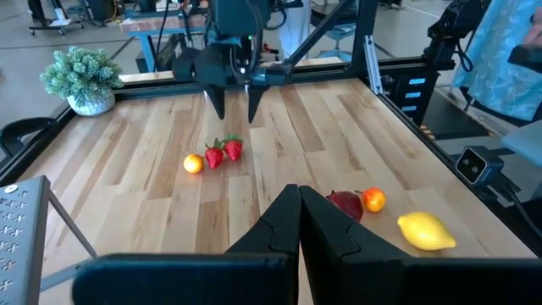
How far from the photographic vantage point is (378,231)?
0.358m

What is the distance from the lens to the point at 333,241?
0.064m

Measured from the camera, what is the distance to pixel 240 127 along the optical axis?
580 mm

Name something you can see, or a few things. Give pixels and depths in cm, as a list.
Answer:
- strawberries (213, 158): 46.7 cm

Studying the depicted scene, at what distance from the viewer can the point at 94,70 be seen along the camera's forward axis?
57.5cm

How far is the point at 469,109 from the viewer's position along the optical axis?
2.213 m

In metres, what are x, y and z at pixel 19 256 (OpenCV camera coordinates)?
(-0.180, 0.072, 0.193)

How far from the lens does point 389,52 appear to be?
3017 millimetres

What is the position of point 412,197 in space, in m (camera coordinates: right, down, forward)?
(0.205, 0.064, 0.401)

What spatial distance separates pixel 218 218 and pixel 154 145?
0.244 metres

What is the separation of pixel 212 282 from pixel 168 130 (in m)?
0.592

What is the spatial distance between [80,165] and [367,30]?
70.0cm

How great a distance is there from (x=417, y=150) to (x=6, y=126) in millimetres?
779

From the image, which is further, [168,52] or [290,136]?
[168,52]

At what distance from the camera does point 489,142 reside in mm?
1896

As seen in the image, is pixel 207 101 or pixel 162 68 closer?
pixel 207 101

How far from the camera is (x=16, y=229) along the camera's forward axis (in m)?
0.212

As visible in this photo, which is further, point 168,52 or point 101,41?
point 101,41
